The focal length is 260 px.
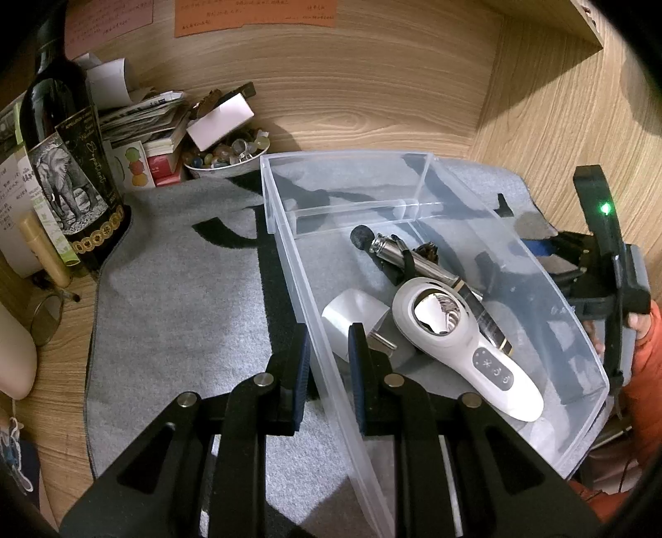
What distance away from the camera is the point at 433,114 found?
364 millimetres

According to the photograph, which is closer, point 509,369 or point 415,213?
point 509,369

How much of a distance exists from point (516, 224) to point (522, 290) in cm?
20.8

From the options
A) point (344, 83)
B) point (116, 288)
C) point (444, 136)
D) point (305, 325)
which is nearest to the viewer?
point (305, 325)

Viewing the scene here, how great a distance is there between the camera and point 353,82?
295 mm

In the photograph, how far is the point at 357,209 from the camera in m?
0.24

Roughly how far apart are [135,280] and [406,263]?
0.22 meters

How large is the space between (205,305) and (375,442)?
0.15 m

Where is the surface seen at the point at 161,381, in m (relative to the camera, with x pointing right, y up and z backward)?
(-0.113, -0.075, -0.130)

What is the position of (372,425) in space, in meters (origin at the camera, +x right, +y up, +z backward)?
(0.013, -0.047, -0.065)

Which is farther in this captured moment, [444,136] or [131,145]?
[444,136]

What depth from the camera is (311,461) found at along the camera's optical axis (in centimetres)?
11.4

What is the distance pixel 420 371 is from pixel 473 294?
0.07m

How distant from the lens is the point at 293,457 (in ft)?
0.38

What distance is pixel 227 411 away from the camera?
6.1cm

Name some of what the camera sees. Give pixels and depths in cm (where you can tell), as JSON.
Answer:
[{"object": "grey mat", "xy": [186, 297], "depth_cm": 17.4}, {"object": "wooden worktop", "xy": [66, 365]}, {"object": "clear plastic bin", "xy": [289, 264]}, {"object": "white plug adapter", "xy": [355, 314], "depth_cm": 13.8}, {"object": "metal cylinder", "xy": [428, 269], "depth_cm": 18.0}]

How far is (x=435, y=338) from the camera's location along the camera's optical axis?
13.6 centimetres

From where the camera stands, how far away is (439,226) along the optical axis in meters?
0.23
